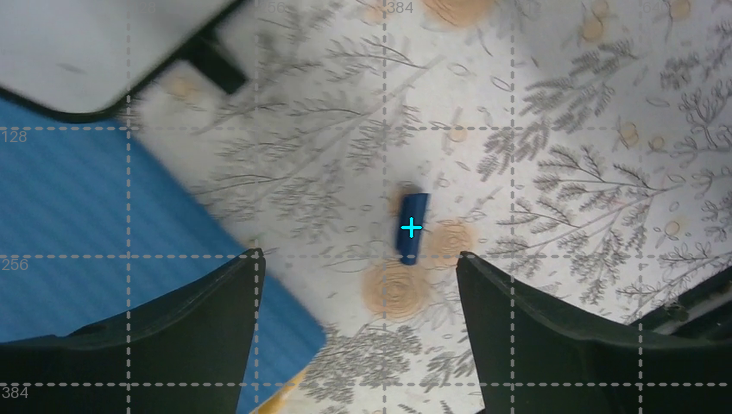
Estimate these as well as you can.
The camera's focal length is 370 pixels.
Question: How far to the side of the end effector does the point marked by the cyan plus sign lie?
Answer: Right: 27 millimeters

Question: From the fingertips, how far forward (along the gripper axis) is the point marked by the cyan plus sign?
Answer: About 46 millimeters

